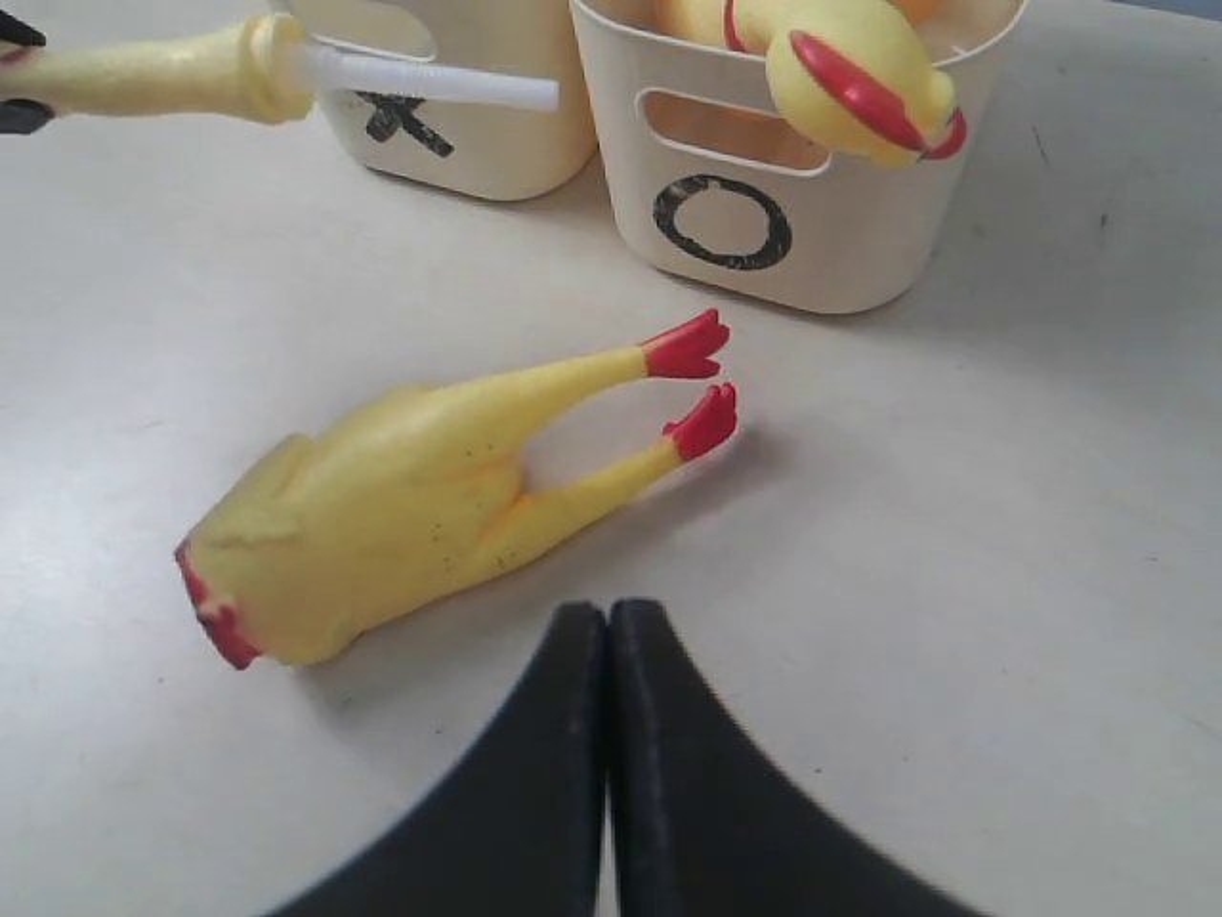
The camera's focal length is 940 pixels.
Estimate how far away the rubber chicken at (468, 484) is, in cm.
37.2
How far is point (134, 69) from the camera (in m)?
0.283
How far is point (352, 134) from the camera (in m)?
0.504
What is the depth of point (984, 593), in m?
0.364
